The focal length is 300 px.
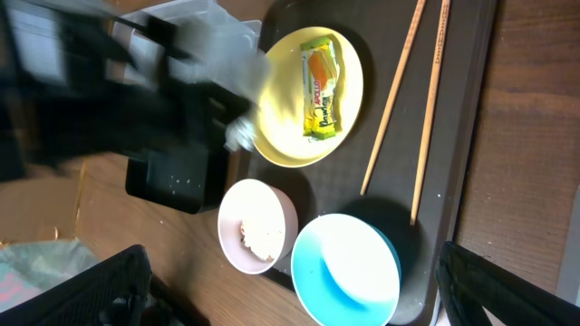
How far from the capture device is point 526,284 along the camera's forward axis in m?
0.066

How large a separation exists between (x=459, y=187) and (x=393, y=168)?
0.065 meters

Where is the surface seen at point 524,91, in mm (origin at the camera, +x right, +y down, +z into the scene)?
(209, -62, 256)

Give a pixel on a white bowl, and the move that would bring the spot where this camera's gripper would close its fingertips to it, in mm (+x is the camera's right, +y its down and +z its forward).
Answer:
(237, 213), offset (-72, 40, 332)

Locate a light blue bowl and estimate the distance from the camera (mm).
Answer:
(345, 271), 340 mm

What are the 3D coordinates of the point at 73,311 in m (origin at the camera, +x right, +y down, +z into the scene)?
(-0.047, 0.033, 0.064)

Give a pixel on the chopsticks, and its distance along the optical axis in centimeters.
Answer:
(391,100), 32.2 centimeters

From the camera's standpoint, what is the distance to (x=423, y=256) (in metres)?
0.291

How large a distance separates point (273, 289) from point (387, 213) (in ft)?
0.636

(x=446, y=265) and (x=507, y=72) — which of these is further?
(x=507, y=72)

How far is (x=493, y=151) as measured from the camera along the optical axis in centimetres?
26.6

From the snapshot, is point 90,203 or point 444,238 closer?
point 444,238

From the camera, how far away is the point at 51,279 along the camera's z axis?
2.766 feet

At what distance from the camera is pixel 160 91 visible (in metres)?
0.264

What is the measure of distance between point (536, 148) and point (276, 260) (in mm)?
288

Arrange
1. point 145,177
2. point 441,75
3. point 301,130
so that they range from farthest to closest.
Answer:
1. point 145,177
2. point 301,130
3. point 441,75

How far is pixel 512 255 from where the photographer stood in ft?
0.822

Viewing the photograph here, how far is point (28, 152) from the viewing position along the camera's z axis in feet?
0.658

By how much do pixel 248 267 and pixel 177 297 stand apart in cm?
23.1

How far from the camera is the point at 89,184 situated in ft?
2.736

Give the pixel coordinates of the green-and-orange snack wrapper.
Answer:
[321, 91]
